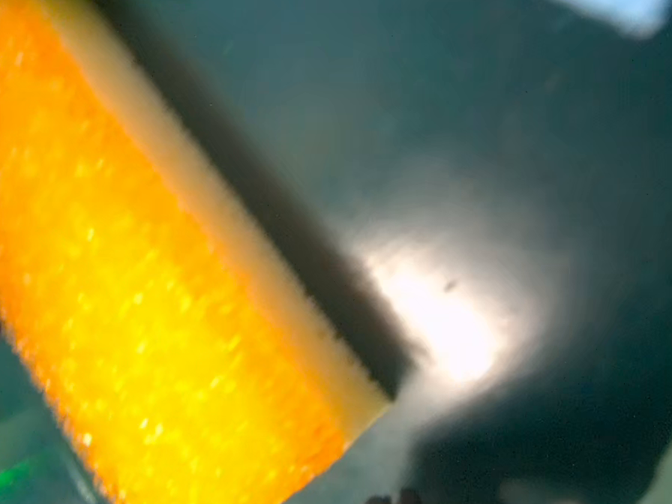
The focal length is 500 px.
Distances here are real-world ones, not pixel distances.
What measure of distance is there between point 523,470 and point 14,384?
18.6cm

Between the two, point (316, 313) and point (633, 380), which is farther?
point (316, 313)

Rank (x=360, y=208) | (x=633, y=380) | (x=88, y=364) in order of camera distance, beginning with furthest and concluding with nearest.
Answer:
1. (x=88, y=364)
2. (x=360, y=208)
3. (x=633, y=380)

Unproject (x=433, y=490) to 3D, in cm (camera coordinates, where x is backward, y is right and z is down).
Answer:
(-9.6, 1.9, 4.2)

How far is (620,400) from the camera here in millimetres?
72

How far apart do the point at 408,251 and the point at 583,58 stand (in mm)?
38

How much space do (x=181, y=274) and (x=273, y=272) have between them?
1.6 cm

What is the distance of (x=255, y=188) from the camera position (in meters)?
0.104

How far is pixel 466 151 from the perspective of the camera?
77 mm

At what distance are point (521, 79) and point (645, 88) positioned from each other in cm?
1.6

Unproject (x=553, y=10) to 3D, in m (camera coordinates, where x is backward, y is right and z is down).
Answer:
(-0.066, 0.029, -0.030)

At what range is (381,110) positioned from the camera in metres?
0.084

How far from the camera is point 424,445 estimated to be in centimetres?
9.4

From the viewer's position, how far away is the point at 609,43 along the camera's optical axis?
62 millimetres

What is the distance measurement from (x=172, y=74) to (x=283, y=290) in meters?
0.051

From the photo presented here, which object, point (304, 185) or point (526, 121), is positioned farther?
point (304, 185)

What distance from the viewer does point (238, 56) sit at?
99mm

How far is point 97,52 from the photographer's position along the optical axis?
0.104 meters

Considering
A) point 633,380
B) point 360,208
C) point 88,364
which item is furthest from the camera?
point 88,364

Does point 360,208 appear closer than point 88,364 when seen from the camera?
Yes

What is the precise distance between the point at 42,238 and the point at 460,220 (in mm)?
87

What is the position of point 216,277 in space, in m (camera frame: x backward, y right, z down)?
(-0.091, -0.021, 0.004)

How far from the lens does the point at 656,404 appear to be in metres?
0.069
